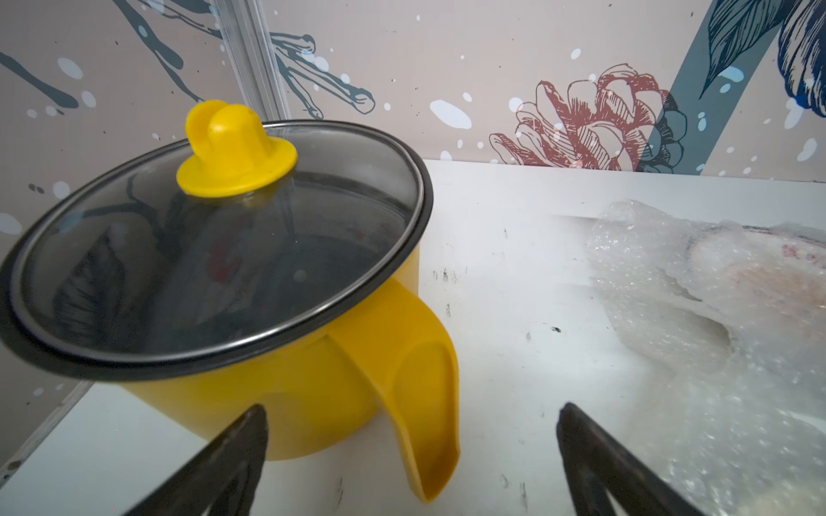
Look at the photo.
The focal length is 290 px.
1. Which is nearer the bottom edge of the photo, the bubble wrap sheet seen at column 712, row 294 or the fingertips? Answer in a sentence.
The fingertips are nearer the bottom of the photo than the bubble wrap sheet seen at column 712, row 294.
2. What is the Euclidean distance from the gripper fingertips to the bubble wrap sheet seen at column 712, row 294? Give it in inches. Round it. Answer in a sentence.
Distance is 10 inches.
